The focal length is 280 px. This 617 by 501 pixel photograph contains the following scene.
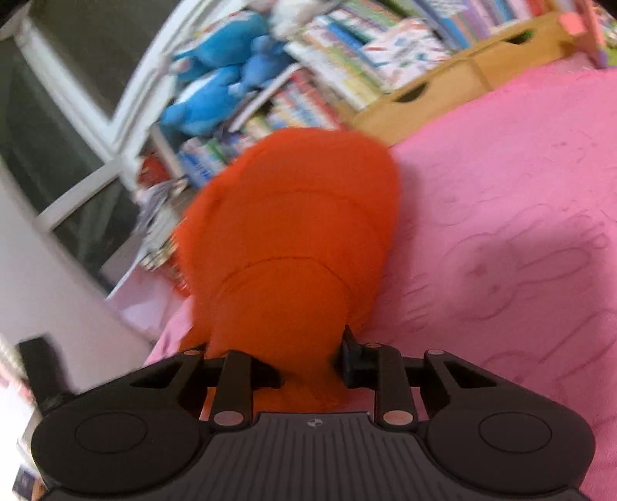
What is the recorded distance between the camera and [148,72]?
60.3cm

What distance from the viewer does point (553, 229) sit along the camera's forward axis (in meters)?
0.140

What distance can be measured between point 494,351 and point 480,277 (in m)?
0.057

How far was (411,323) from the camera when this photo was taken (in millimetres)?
183

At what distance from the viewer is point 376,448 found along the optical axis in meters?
0.048

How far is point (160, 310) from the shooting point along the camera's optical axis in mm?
801

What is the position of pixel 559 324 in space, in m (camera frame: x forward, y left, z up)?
(0.104, -0.123, -0.029)

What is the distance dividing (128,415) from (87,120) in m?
1.222

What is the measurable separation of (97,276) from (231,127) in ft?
1.967

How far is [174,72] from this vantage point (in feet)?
1.480

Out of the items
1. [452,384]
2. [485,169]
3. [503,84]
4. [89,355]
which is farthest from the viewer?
[89,355]

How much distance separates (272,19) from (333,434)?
67.6 centimetres

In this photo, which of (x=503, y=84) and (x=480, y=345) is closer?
(x=480, y=345)

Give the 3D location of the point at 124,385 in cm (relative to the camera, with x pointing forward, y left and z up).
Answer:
(6.0, 5.1, -3.2)

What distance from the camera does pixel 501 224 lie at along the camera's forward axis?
181mm

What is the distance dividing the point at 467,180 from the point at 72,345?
90.4cm

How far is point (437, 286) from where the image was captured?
188mm

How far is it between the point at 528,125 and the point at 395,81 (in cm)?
24.7

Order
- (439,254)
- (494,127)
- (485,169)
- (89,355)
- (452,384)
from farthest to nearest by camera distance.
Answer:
(89,355) → (494,127) → (485,169) → (439,254) → (452,384)

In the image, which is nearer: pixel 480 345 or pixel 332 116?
pixel 480 345

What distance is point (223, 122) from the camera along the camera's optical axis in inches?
21.60

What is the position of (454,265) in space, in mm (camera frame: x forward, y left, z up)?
(190, -100, 0)

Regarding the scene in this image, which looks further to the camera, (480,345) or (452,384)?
(480,345)
